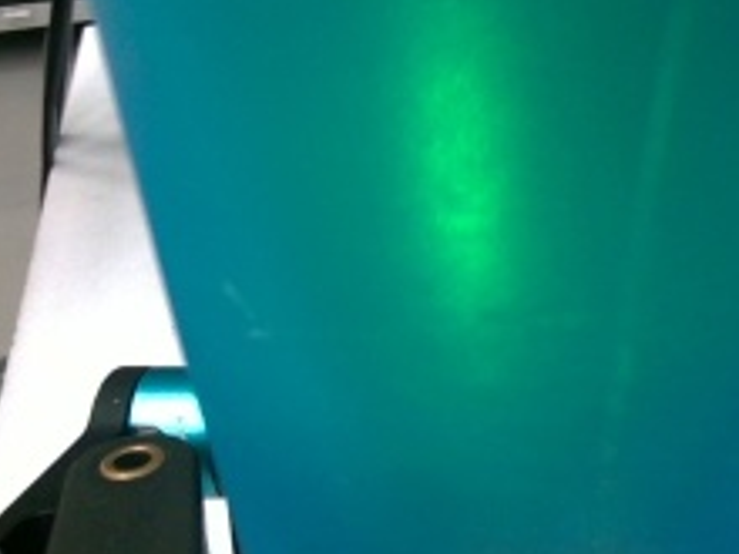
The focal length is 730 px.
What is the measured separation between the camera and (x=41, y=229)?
322 mm

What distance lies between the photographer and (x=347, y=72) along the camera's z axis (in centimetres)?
3.9

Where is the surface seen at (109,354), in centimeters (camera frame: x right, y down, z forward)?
(-9.2, 2.7, 26.5)

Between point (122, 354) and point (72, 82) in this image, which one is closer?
point (122, 354)

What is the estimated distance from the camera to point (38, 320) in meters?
0.28

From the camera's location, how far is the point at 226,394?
0.06m

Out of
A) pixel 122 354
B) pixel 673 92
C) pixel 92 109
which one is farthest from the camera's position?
pixel 92 109

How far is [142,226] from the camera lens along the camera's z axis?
0.32m

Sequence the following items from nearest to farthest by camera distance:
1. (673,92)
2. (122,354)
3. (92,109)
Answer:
(673,92) < (122,354) < (92,109)

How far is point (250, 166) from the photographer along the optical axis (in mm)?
44

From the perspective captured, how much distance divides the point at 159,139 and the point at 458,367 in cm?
2.4

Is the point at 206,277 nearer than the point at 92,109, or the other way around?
the point at 206,277

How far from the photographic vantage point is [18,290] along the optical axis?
1.29 meters

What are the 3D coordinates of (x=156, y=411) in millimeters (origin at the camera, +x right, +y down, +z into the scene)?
(-26, 17, 92)

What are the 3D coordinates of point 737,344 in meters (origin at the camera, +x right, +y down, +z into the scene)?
(0.023, 0.004, 0.044)

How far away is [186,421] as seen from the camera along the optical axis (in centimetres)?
9.1

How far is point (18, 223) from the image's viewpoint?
142.7 cm

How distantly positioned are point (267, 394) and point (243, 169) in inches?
0.72

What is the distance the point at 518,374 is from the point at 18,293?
1.38 metres

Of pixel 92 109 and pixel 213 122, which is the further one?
pixel 92 109

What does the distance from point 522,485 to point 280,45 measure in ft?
0.11

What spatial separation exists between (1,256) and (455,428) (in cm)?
147.1
